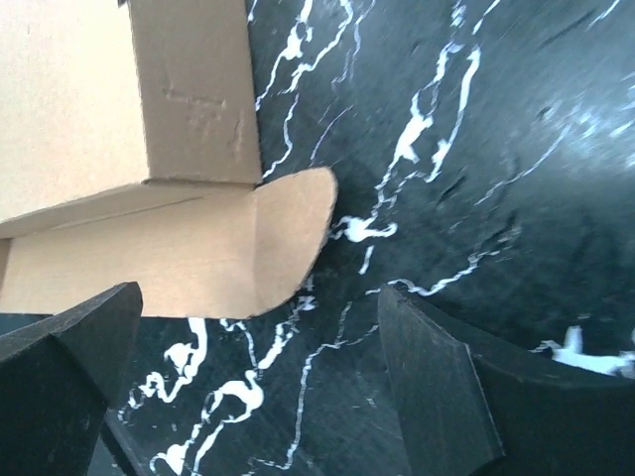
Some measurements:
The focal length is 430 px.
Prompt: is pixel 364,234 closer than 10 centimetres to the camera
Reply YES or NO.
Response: NO.

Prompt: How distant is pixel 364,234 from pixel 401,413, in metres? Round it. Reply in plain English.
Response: The distance of pixel 401,413 from pixel 364,234 is about 0.07 metres.

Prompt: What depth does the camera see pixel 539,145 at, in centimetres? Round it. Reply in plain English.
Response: From the lens, pixel 539,145 is about 14 centimetres away.

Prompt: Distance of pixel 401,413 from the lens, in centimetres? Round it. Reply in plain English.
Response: The camera is separated from pixel 401,413 by 12 centimetres.

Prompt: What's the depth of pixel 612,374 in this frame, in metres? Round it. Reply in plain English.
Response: Measured from the camera, pixel 612,374 is 0.13 metres away.

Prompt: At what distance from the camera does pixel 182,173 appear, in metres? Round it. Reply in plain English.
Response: The distance from the camera to pixel 182,173 is 0.16 metres.

